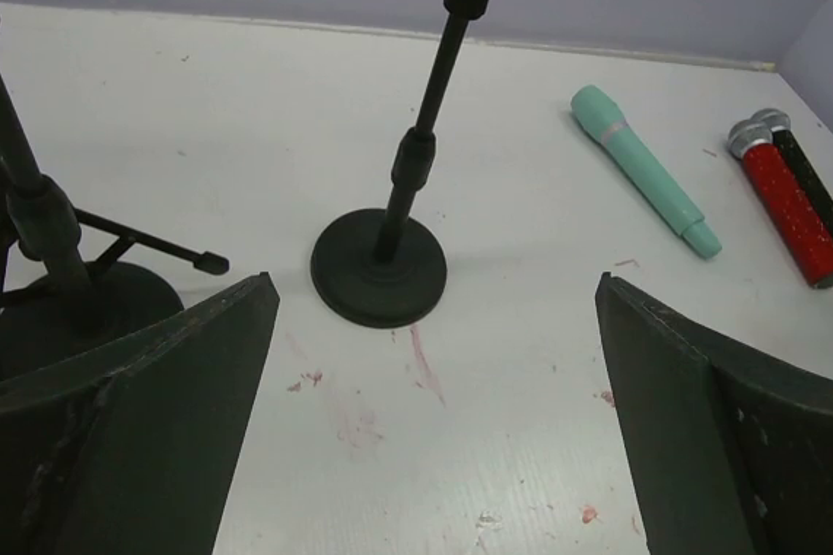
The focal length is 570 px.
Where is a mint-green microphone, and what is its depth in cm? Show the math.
Position in the image: (603, 119)
Opposite edges: (578, 92), (718, 250)
Apparent size = sqrt((718 - 578)^2 + (250 - 92)^2) = 211 px
Actual size: about 23.1 cm
Distance from the camera = focal length * actual size / apparent size = 570 * 23.1 / 211 = 62.4 cm
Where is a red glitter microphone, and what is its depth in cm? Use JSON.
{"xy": [823, 265], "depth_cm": 59.2}
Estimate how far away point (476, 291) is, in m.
0.484
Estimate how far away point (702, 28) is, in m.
0.853
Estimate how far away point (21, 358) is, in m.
0.338
